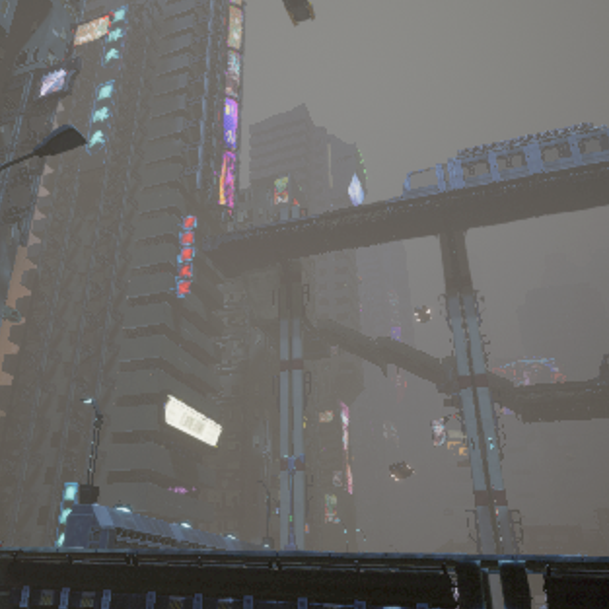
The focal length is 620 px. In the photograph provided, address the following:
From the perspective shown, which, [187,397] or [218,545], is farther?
[187,397]

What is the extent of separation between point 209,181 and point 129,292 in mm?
14295

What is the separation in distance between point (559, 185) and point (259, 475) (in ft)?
133

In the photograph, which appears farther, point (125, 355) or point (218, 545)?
point (125, 355)

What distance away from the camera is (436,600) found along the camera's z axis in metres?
14.5

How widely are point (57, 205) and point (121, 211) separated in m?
11.6

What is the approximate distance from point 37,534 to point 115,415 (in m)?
10.7

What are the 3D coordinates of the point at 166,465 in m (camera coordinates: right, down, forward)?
(-11.35, 12.75, 49.37)

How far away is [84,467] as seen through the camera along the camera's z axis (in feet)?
150

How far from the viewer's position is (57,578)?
16806 mm

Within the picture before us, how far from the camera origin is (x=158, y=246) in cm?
5548

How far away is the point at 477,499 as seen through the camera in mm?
49626

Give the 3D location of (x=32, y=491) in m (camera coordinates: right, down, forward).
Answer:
(-22.44, 15.13, 49.05)

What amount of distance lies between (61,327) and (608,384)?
5007 cm

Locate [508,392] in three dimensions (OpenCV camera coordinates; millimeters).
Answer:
(19184, 8238, 64276)

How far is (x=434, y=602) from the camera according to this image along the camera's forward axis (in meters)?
14.7

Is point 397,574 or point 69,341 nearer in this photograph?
point 397,574

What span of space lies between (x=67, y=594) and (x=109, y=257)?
43771 mm

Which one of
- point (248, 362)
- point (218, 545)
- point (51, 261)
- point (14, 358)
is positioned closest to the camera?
point (218, 545)

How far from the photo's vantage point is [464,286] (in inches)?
2230

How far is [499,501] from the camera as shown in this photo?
49184mm

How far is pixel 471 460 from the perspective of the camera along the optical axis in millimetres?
50900

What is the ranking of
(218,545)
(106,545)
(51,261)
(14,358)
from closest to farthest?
(106,545)
(218,545)
(14,358)
(51,261)
